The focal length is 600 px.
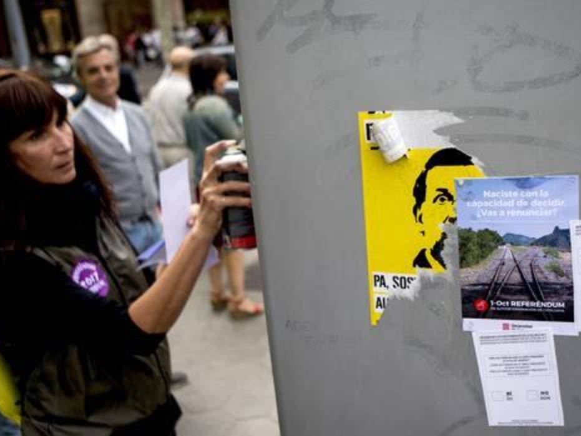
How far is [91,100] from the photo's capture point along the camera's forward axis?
3.57m

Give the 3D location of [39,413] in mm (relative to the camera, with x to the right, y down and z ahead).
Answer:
(-686, 534, 1675)

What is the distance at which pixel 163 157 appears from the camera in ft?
16.1

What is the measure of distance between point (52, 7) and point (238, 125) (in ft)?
78.5

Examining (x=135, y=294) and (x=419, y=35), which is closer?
(x=419, y=35)

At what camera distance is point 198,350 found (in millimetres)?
4146

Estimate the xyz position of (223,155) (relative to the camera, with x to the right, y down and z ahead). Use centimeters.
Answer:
(-15, -14, 134)

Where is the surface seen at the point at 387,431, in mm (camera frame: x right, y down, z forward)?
(166, 364, 1027)

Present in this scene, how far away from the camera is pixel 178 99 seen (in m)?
4.87

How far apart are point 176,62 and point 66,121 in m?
3.39

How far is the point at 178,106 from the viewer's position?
486 cm

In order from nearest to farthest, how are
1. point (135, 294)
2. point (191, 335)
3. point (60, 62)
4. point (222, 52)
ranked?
point (135, 294) → point (191, 335) → point (222, 52) → point (60, 62)

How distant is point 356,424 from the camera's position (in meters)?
1.04

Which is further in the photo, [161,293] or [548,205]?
[161,293]

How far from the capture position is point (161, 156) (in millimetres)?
4864

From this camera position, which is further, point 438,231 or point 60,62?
point 60,62

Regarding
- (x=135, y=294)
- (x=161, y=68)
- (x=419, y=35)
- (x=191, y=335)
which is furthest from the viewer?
(x=161, y=68)

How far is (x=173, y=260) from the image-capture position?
1483 mm

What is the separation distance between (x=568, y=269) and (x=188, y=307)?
4.13 meters

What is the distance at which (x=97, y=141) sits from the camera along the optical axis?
3402 mm

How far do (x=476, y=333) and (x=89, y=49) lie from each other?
3.45 meters

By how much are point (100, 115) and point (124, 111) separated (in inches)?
7.9

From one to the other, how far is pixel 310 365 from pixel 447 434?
0.25m
